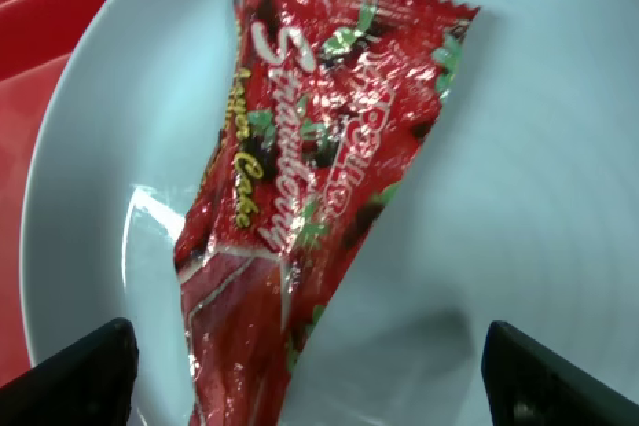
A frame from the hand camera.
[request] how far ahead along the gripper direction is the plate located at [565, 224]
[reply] 13mm.
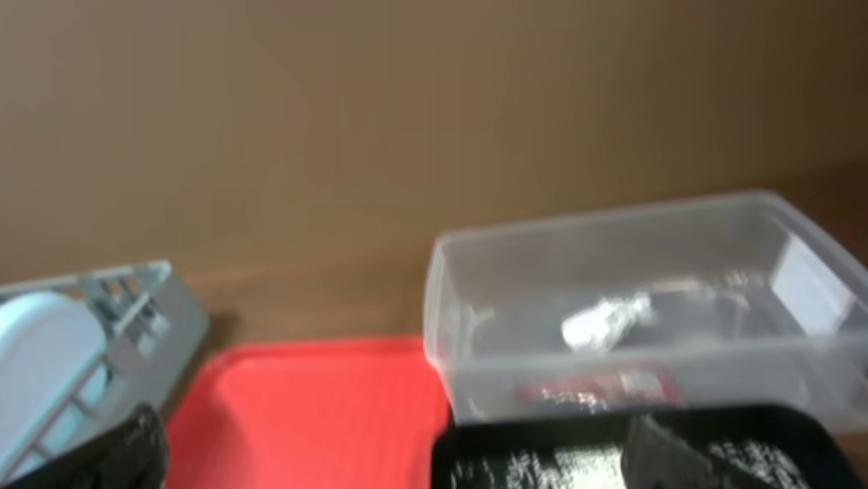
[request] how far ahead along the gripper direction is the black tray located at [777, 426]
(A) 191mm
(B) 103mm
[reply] A
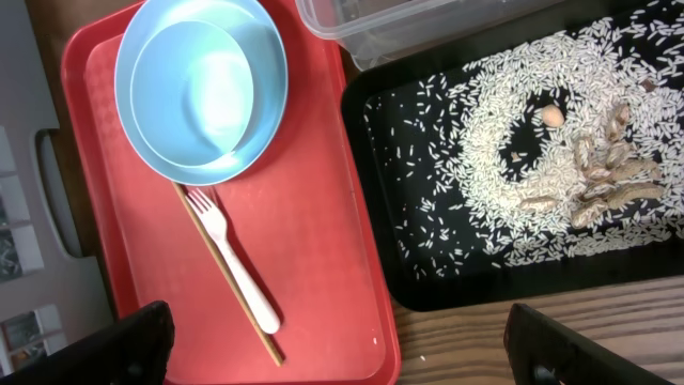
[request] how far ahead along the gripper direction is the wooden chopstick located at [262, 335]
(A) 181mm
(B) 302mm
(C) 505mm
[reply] A
